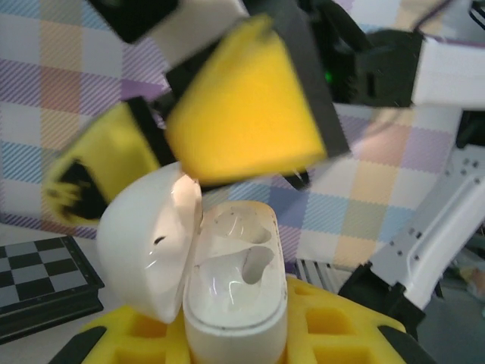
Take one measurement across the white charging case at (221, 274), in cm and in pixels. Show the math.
True size ≈ 4.2 cm
Edge pixels: (122, 191), (285, 328)
Size in the image = sqrt((285 - 122)^2 + (328 - 191)^2) = 213 px
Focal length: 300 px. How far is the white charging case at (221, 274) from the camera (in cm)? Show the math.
Distance from the camera = focal length * true size / size in the image = 300 * 4.2 / 213 = 5.9 cm
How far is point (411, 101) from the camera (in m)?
0.238
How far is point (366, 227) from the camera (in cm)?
67.9
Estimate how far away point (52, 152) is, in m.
0.671
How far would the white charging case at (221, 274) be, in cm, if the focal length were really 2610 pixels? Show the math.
Distance from the camera = focal length * true size / size in the image = 2610 * 4.2 / 213 = 51.5 cm
